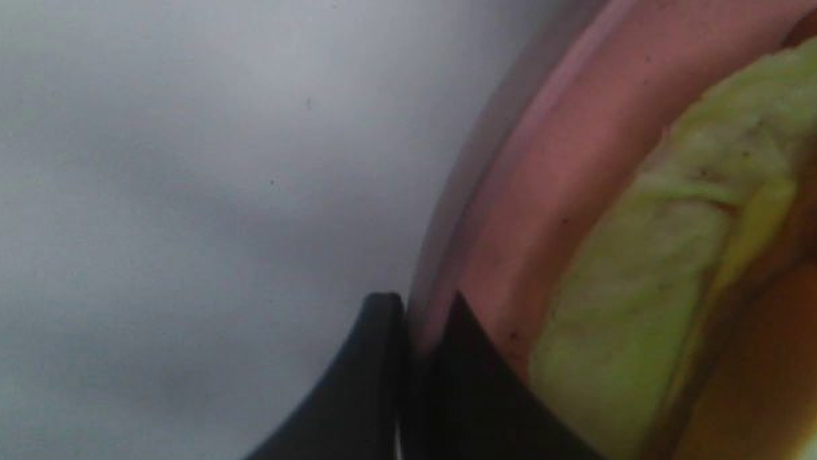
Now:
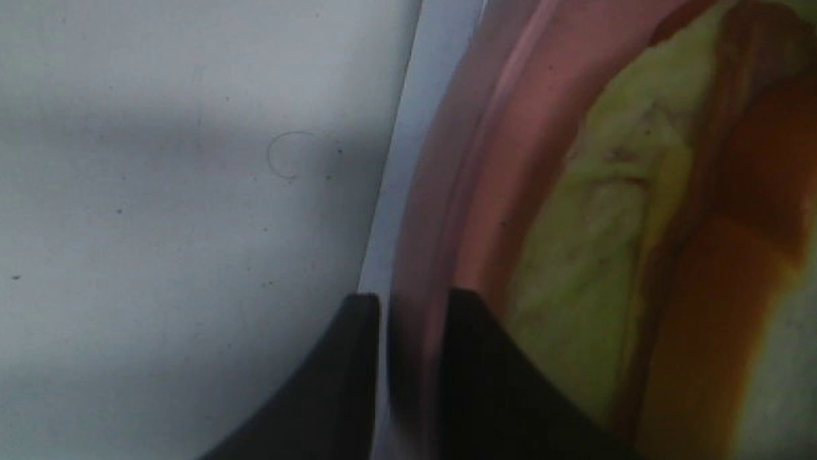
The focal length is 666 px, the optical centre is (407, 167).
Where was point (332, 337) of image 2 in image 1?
on the gripper
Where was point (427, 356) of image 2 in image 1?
moved
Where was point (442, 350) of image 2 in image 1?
on the gripper
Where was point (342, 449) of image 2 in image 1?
on the gripper
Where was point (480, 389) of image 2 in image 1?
on the gripper
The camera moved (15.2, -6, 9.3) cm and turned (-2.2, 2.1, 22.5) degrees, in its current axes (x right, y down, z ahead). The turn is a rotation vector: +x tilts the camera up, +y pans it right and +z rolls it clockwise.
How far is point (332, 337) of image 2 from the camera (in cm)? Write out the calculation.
Match in image 1: it moves with the camera, so can't triangulate
Depth by eye ~ 9.8 cm
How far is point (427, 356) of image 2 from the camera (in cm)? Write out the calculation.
Match in image 1: it moved, so can't triangulate
Depth by eye ~ 10.2 cm
